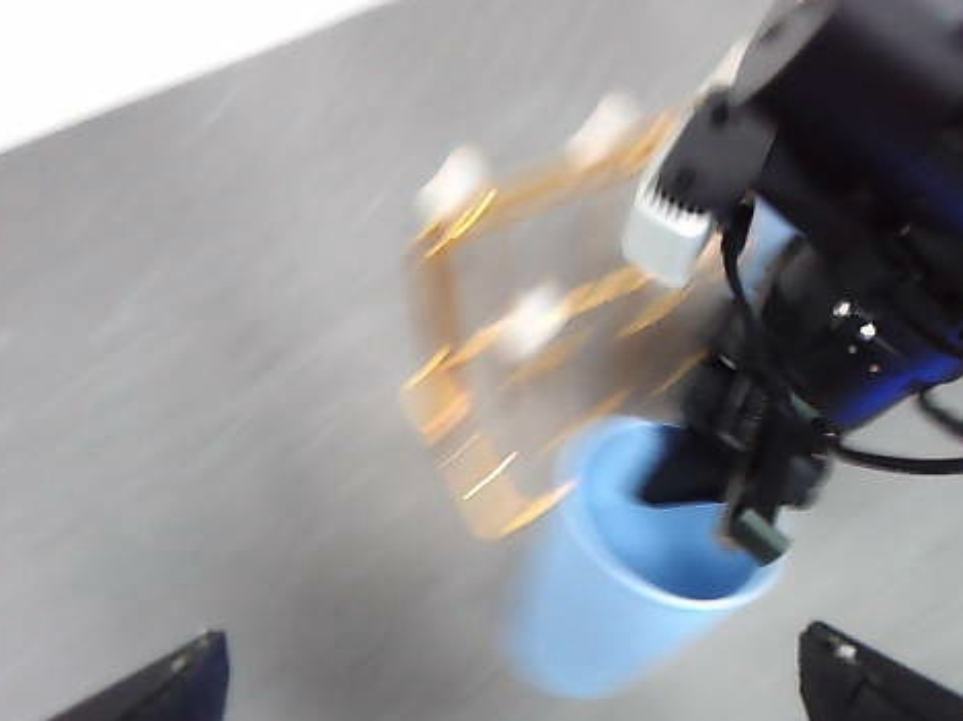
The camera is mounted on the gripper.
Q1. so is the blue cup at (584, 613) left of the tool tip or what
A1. No

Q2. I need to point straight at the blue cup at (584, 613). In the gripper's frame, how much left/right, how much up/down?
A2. Right 31 mm, down 130 mm

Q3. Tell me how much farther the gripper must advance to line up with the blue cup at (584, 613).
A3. About 244 mm

